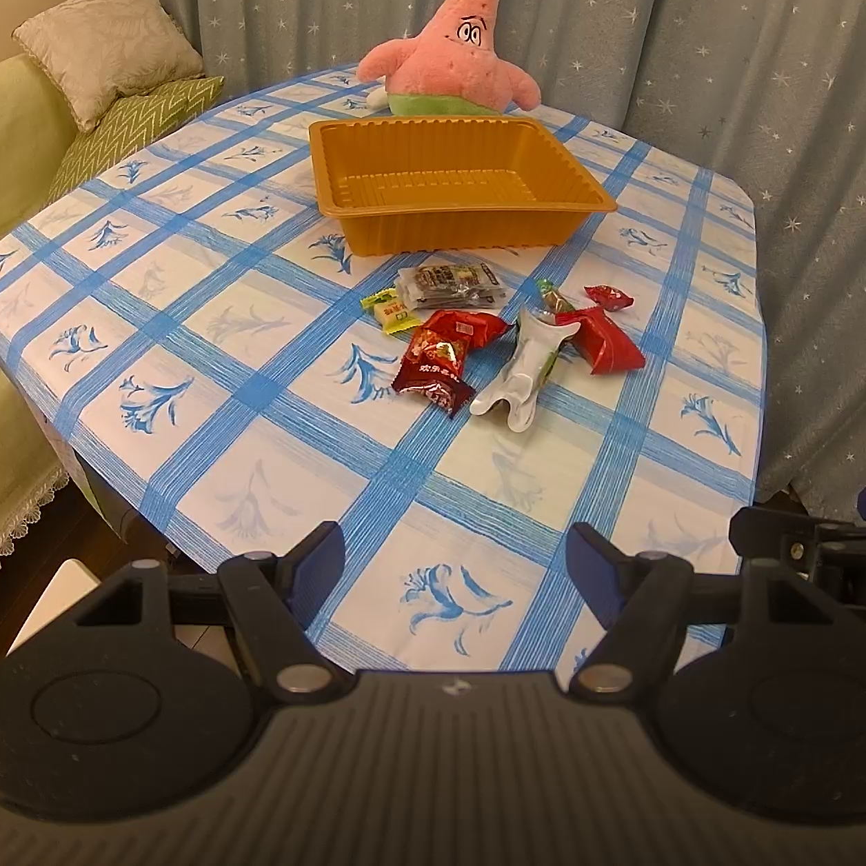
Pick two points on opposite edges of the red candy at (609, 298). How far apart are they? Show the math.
Actual span ≈ 4.2 cm
Opposite edges: (585, 286), (626, 307)
Apparent span = sqrt((626 - 585)^2 + (307 - 286)^2) = 46 px
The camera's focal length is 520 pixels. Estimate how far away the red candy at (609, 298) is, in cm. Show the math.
Depth = focal length * actual span / apparent span = 520 * 4.2 / 46 = 47.5 cm
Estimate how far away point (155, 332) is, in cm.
36.2
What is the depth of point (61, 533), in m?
0.89
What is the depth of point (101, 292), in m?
0.38
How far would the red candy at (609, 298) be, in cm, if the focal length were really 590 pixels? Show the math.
Depth = focal length * actual span / apparent span = 590 * 4.2 / 46 = 53.9 cm
